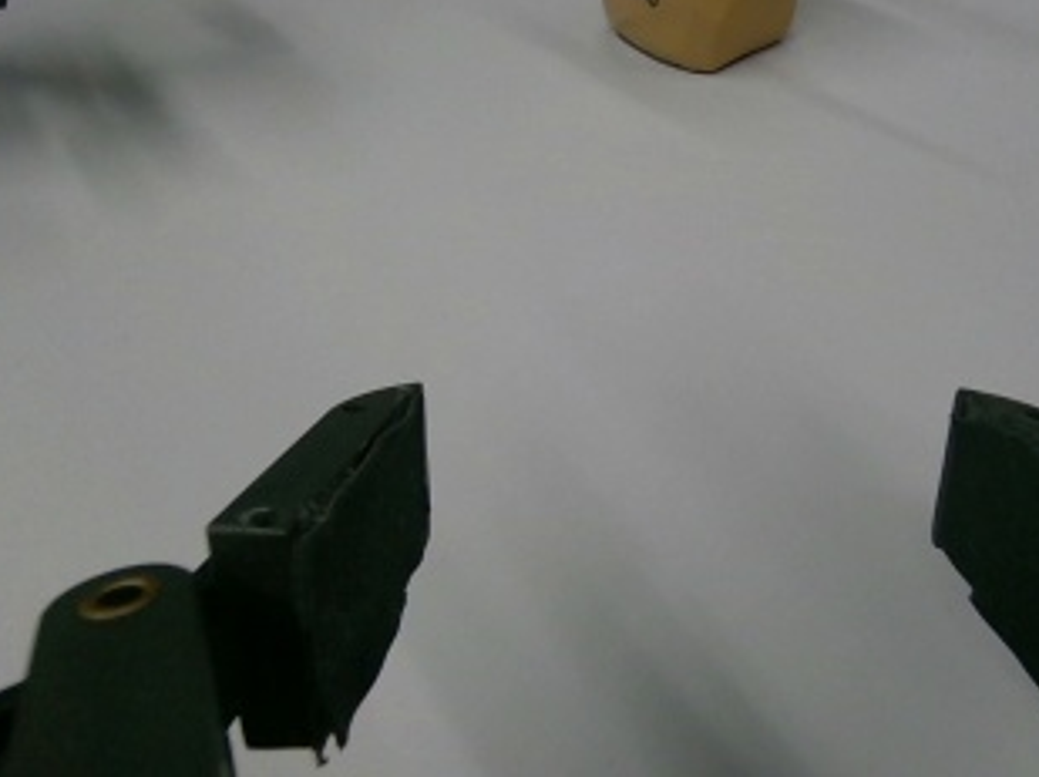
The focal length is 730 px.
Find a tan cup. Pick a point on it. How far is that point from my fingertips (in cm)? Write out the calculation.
Where the fingertips would meet: at (668, 415), depth ≈ 11.2 cm
Tan cup: at (697, 15), depth ≈ 28.2 cm
Forward = object depth − fingertip depth = 28.2 − 11.2 = 17.0 cm
Right of the fingertips ≈ 2.5 cm
Down from the fingertips ≈ -14.5 cm
Straight-line distance = √(forward² + right² + down²) = √(17.0² + 2.5² + (-14.5)²) = 22.5 cm
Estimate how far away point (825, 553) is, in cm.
16.2
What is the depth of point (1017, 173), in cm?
24.3
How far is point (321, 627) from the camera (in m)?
0.067
